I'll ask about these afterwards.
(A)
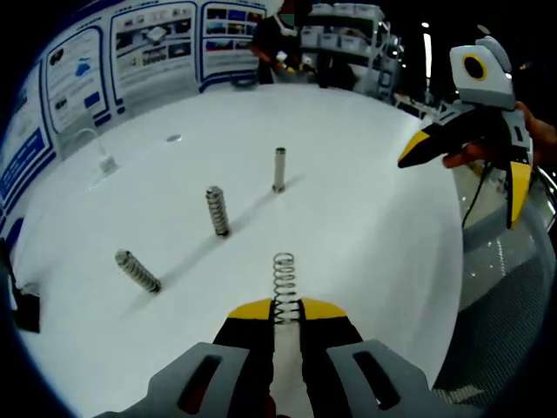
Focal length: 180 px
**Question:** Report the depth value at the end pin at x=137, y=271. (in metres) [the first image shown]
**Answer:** 0.105 m

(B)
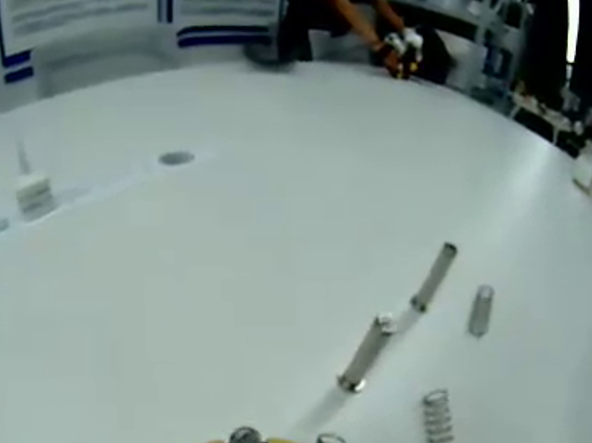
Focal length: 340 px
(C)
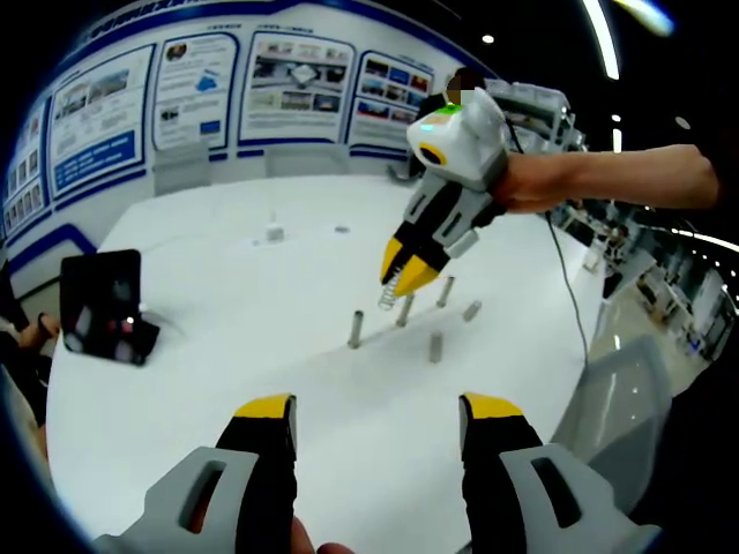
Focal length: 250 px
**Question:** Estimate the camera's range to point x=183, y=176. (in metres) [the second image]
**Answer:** 0.352 m

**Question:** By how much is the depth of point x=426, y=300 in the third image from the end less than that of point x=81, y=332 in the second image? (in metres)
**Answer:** 0.041 m

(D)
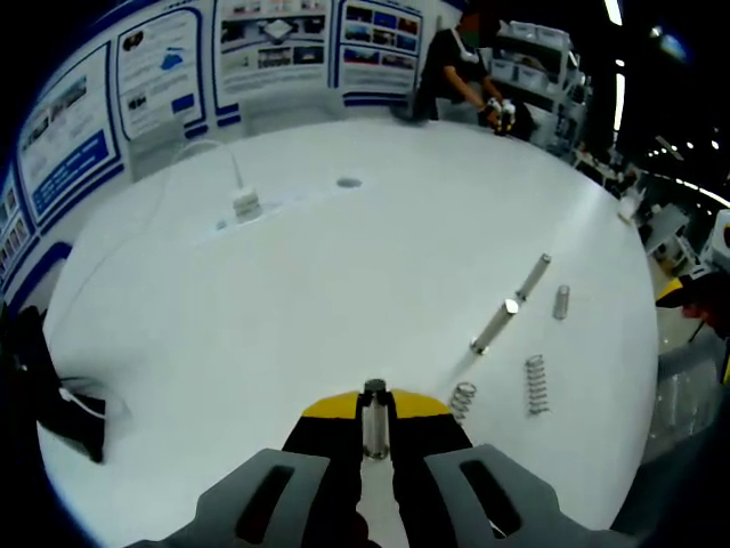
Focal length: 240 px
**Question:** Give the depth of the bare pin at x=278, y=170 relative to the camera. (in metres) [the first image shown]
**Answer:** 0.213 m

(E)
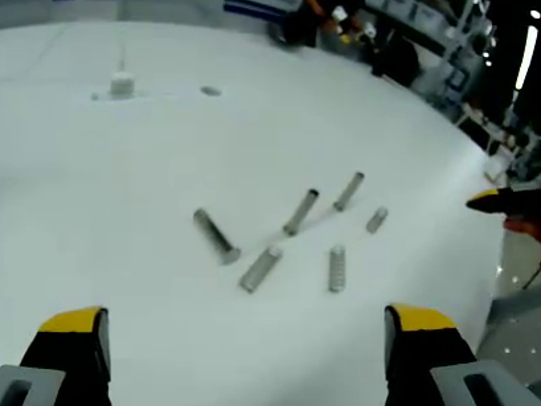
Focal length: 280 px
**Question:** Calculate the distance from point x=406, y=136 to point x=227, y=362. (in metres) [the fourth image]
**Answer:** 0.769 m

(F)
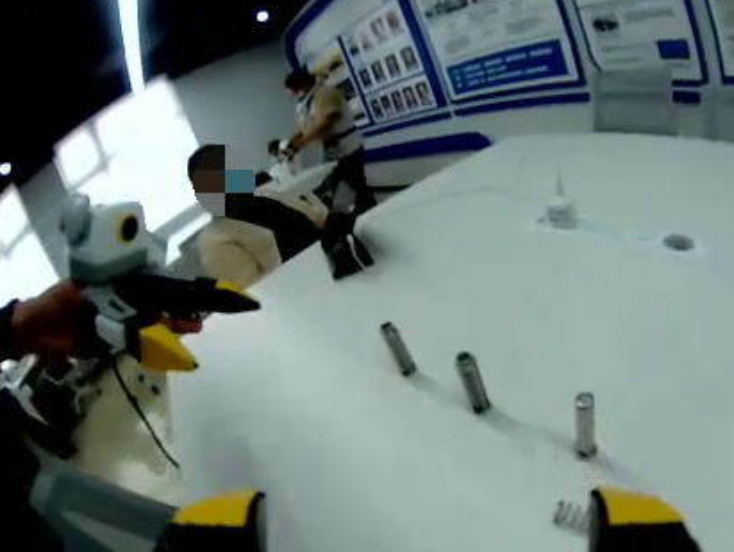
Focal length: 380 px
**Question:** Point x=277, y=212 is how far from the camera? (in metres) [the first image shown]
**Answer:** 0.210 m

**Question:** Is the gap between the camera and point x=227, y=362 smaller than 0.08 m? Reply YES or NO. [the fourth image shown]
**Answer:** NO

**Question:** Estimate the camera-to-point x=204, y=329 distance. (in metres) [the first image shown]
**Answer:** 0.116 m

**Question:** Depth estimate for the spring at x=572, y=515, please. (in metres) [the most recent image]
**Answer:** 0.165 m

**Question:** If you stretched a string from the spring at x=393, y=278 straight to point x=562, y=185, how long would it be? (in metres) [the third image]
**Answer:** 0.202 m

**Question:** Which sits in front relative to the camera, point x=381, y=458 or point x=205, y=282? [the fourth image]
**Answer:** Point x=381, y=458

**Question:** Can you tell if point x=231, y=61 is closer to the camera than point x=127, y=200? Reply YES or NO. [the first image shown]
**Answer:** NO

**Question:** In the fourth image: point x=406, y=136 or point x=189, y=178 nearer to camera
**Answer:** Point x=189, y=178

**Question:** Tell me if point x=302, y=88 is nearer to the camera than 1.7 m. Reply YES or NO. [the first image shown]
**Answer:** YES

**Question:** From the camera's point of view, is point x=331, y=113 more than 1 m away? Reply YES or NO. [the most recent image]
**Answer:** YES

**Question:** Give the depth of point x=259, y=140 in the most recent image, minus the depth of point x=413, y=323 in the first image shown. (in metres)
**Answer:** 4.243 m

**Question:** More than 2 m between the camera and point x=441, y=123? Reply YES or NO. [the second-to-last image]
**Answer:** NO

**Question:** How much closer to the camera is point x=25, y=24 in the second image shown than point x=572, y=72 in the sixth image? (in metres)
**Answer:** 0.594 m

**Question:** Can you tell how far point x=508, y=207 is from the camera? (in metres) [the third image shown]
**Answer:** 0.220 m

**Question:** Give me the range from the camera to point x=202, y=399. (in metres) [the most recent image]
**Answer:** 0.474 m

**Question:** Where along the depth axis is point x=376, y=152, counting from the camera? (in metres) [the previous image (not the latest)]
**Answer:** 0.546 m

